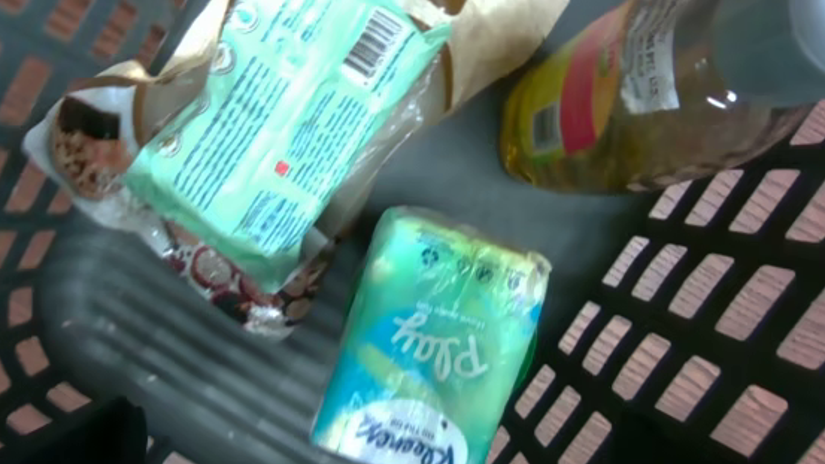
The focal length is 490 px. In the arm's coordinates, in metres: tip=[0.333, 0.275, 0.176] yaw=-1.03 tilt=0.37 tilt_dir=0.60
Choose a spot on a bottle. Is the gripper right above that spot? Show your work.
Bottle: at (618, 93)
Where the gripper would land: (367, 370)
Error right in the picture: about 0.066 m
Error up in the picture: about 0.073 m
Picture right, in the arm's axes = (cos(yaw), sin(yaw)) = (cos(-1.03), sin(-1.03)) = (0.515, -0.857)
Picture up, in the arm's axes = (-sin(yaw), cos(yaw)) = (0.857, 0.515)
Move = error right * picture right + error up * picture up = 0.066 * (0.515, -0.857) + 0.073 * (0.857, 0.515) = (0.097, -0.019) m
New position = tip + move = (0.333, 0.275) + (0.097, -0.019) = (0.430, 0.256) m
Distance to move = sqrt(0.097^2 + (-0.019)^2) = 0.099 m
Lined up (within 0.02 m)? 0.099 >= 0.02, so no
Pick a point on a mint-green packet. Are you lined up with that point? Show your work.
Mint-green packet: at (291, 124)
Where the gripper would land: (367, 370)
Error right in the picture: about -0.032 m
Error up in the picture: about 0.075 m
Picture right, in the arm's axes = (cos(yaw), sin(yaw)) = (cos(-1.03), sin(-1.03)) = (0.515, -0.857)
Picture up, in the arm's axes = (-sin(yaw), cos(yaw)) = (0.857, 0.515)
Move = error right * picture right + error up * picture up = -0.032 * (0.515, -0.857) + 0.075 * (0.857, 0.515) = (0.048, 0.066) m
New position = tip + move = (0.333, 0.275) + (0.048, 0.066) = (0.381, 0.341) m
Distance to move = sqrt(0.048^2 + 0.066^2) = 0.082 m
Lined up (within 0.02 m)? 0.082 >= 0.02, so no
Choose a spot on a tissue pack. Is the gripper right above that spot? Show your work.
Tissue pack: at (433, 348)
Where the gripper would land: (367, 370)
Error right in the picture: about 0.018 m
Error up in the picture: about 0.007 m
Picture right, in the arm's axes = (cos(yaw), sin(yaw)) = (cos(-1.03), sin(-1.03)) = (0.515, -0.857)
Picture up, in the arm's axes = (-sin(yaw), cos(yaw)) = (0.857, 0.515)
Move = error right * picture right + error up * picture up = 0.018 * (0.515, -0.857) + 0.007 * (0.857, 0.515) = (0.015, -0.012) m
New position = tip + move = (0.333, 0.275) + (0.015, -0.012) = (0.348, 0.263) m
Distance to move = sqrt(0.015^2 + (-0.012)^2) = 0.019 m
Lined up (within 0.02 m)? 0.019 < 0.02, so yes
